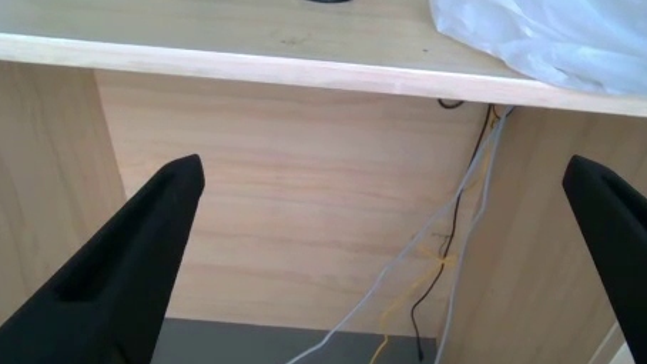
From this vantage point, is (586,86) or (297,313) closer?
(586,86)

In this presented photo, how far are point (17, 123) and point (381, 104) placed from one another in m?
0.520

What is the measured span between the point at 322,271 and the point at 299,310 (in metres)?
0.145

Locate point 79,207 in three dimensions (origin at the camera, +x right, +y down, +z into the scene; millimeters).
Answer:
(-405, 43, 800)

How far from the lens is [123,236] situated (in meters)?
0.098

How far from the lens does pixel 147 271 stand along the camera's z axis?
95mm

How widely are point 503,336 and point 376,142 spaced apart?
14.62 inches

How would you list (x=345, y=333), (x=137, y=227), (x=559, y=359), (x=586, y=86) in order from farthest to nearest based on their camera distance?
(x=345, y=333), (x=559, y=359), (x=586, y=86), (x=137, y=227)

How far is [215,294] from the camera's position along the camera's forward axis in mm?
1091

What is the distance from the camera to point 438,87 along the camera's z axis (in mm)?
306

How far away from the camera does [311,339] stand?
1.085 meters

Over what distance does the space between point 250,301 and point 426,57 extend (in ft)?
2.924

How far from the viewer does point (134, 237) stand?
9.8 centimetres

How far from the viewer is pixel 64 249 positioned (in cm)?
79.1

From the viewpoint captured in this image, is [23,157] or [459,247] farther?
[459,247]

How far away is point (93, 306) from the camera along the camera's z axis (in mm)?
81

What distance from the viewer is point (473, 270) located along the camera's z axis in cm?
84.1

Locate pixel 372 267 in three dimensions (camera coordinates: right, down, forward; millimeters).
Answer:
(104, 183, 987)

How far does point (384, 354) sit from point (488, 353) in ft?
1.137

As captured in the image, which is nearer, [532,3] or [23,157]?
[532,3]

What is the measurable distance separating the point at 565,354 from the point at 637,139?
262 mm

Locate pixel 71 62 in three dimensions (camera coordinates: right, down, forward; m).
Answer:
(-0.171, -0.081, 0.329)

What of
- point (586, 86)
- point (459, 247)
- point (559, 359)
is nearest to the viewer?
point (586, 86)
